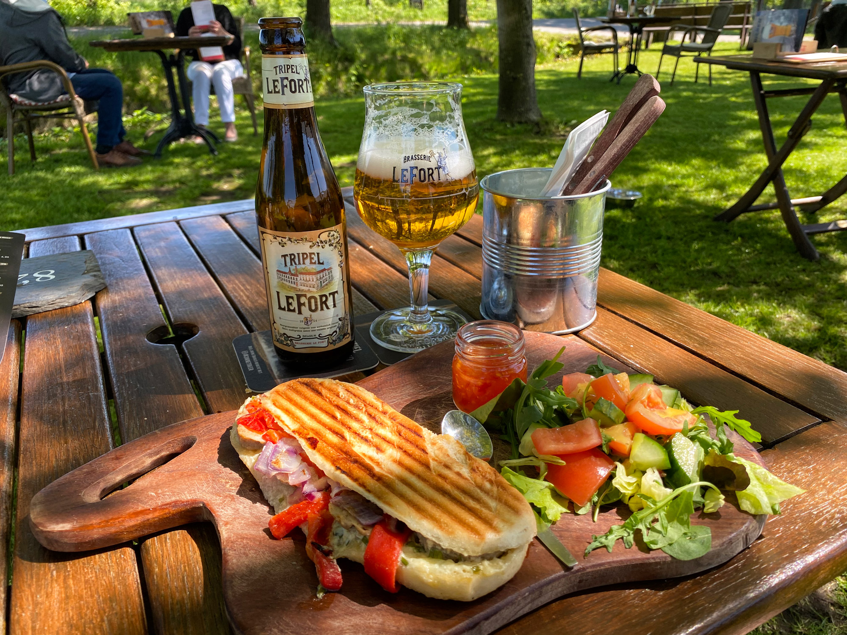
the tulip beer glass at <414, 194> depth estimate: 564 millimeters
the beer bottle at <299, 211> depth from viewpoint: 563 millimeters
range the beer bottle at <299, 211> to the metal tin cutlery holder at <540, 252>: 165 millimeters
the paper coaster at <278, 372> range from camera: 576 millimeters
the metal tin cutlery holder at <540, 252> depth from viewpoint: 584 millimeters
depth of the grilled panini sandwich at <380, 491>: 428 millimeters
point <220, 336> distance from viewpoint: 638 millimeters
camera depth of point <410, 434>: 469 millimeters
